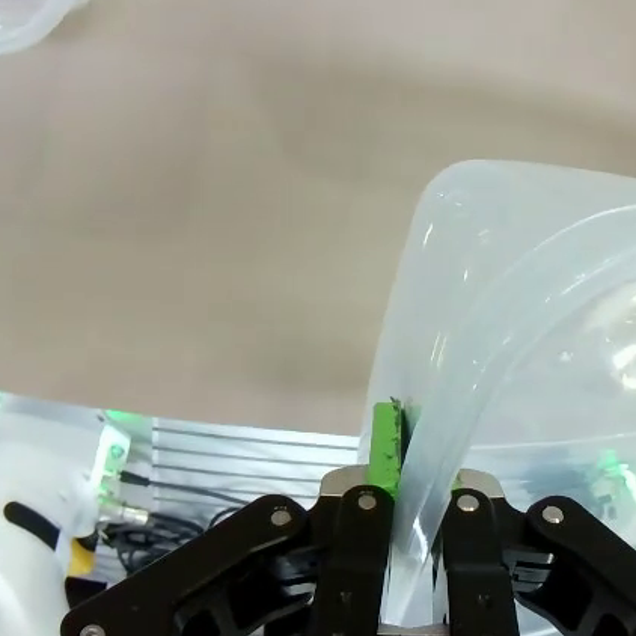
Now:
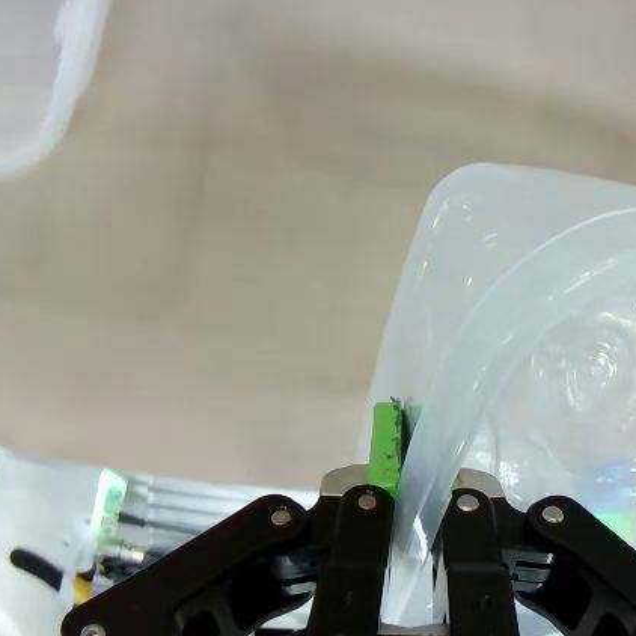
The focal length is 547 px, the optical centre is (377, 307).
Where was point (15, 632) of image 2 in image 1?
[5, 588]
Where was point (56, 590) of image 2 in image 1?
[52, 548]
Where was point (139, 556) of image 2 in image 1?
[143, 519]
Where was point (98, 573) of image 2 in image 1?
[101, 543]
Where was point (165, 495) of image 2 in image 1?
[170, 453]
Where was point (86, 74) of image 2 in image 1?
out of view
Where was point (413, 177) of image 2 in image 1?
[430, 78]
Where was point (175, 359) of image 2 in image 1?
[180, 279]
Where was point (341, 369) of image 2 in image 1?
[356, 289]
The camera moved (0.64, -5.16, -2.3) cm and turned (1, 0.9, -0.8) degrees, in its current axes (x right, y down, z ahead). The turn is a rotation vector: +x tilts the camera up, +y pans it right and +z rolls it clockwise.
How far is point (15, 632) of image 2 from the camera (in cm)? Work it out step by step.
Match in image 1: (5, 588)
Lens distortion: too large to triangulate
Estimated depth ≈ 33.0 cm
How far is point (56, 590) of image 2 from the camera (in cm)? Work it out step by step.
Match in image 1: (52, 548)
Lens distortion: too large to triangulate
Estimated depth ≈ 39.6 cm
